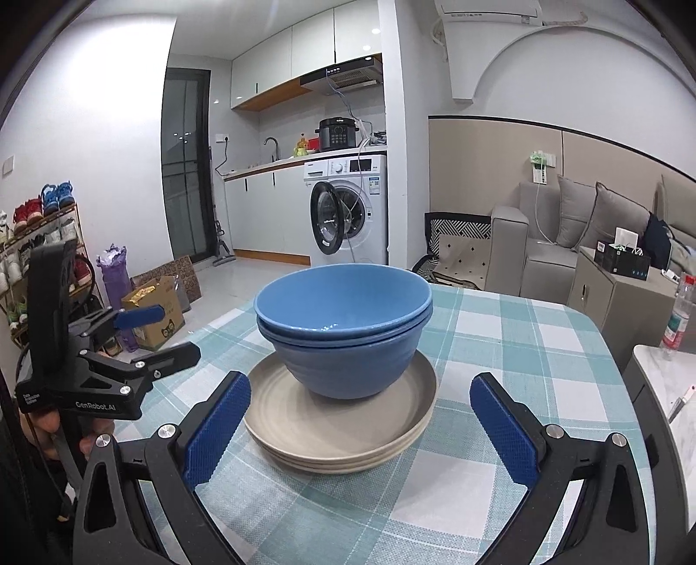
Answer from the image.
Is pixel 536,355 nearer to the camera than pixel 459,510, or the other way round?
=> pixel 459,510
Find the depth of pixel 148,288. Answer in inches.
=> 43.8
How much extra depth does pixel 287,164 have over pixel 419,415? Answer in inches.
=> 65.8
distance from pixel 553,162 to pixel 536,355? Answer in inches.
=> 71.8
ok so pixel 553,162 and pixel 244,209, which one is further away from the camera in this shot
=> pixel 244,209
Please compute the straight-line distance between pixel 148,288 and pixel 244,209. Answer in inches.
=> 58.0
